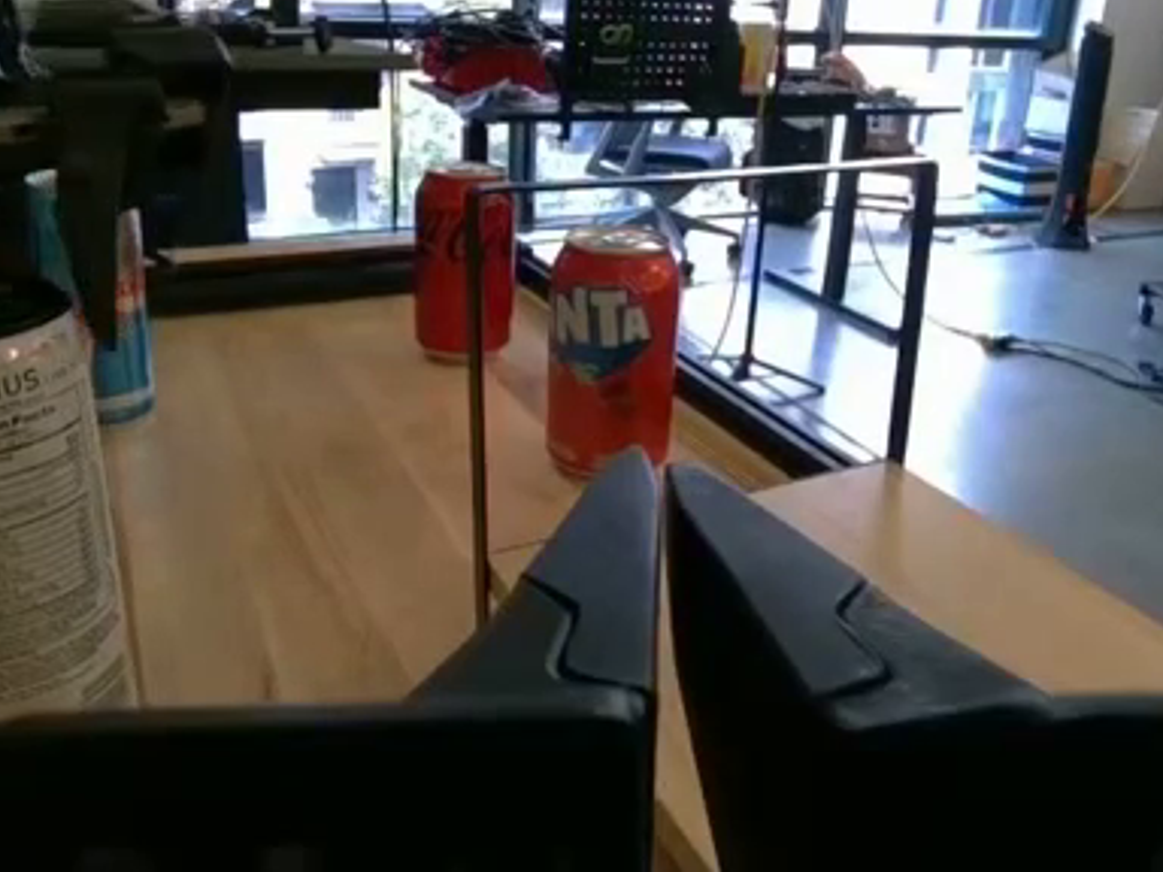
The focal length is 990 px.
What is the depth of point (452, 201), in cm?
61.7
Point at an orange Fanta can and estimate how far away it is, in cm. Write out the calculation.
Position in the image: (610, 352)
Edges: (550, 352), (674, 356)
Apparent size = sqrt((674 - 550)**2 + (356 - 352)**2) = 124 px
True size ~ 6.2 cm
Distance = focal length * true size / apparent size = 990 * 6.2 / 124 = 49.5 cm
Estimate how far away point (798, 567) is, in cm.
7.7
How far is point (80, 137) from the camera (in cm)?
28.8
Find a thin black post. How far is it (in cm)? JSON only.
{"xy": [477, 404], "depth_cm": 33.7}
